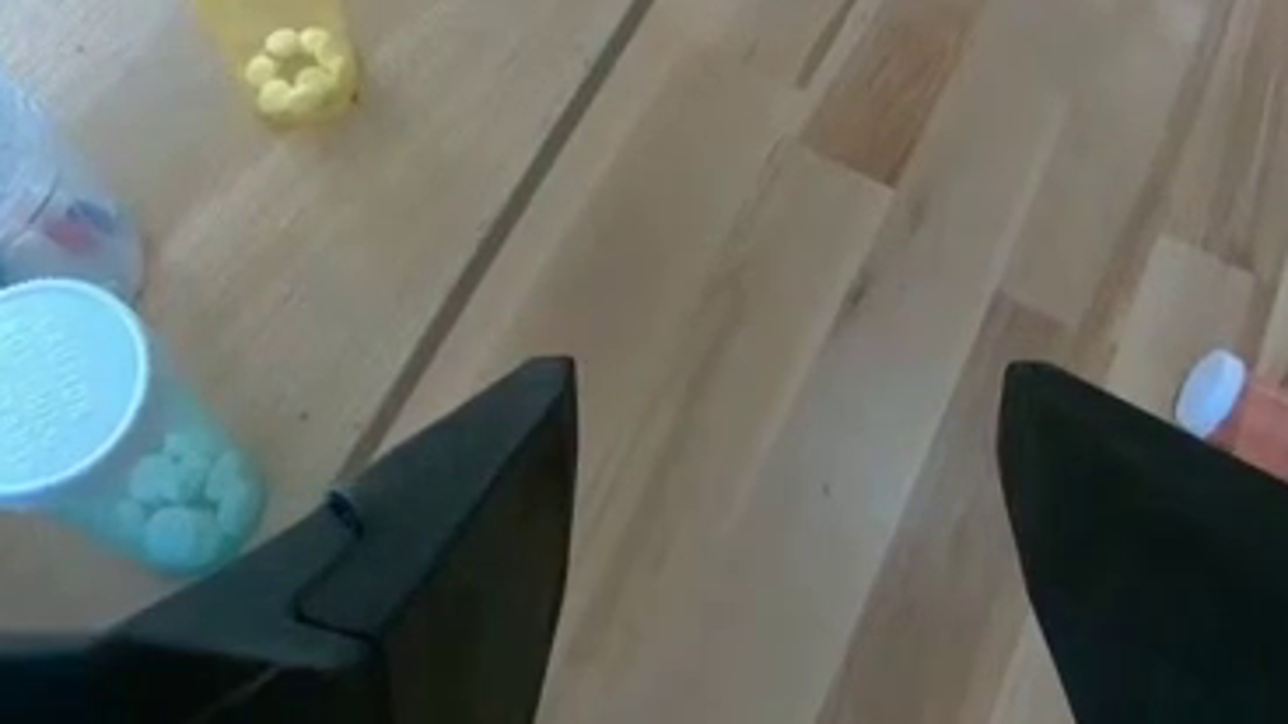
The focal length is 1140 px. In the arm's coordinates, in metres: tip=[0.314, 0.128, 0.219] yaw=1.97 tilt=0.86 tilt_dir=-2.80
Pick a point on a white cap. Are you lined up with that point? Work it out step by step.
White cap: at (26, 403)
Where the gripper would land, going straight down: (686, 695)
Gap right in the image: about -0.087 m
Gap up in the image: about 0.007 m
Image right, in the arm's axes = (cos(yaw), sin(yaw)) = (cos(1.97), sin(1.97)) = (-0.389, 0.921)
Image up, in the arm's axes = (-sin(yaw), cos(yaw)) = (-0.921, -0.389)
Move = gap right * image right + gap up * image up = -0.087 * (-0.389, 0.921) + 0.007 * (-0.921, -0.389) = (0.027, -0.083) m
New position = tip + move = (0.314, 0.128) + (0.027, -0.083) = (0.341, 0.045) m
Distance to move = sqrt(0.027^2 + (-0.083)^2) = 0.087 m
Lined up (within 0.02 m)? 0.087 >= 0.02, so no
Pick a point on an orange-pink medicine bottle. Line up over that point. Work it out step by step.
Orange-pink medicine bottle: at (1240, 414)
Where the gripper would land, going straight down: (686, 695)
Gap right in the image: about 0.173 m
Gap up in the image: about 0.083 m
Image right, in the arm's axes = (cos(yaw), sin(yaw)) = (cos(1.97), sin(1.97)) = (-0.389, 0.921)
Image up, in the arm's axes = (-sin(yaw), cos(yaw)) = (-0.921, -0.389)
Move = gap right * image right + gap up * image up = 0.173 * (-0.389, 0.921) + 0.083 * (-0.921, -0.389) = (-0.144, 0.127) m
New position = tip + move = (0.314, 0.128) + (-0.144, 0.127) = (0.170, 0.255) m
Distance to move = sqrt((-0.144)^2 + 0.127^2) = 0.192 m
Lined up before the move (within 0.02 m)? 0.192 >= 0.02, so no
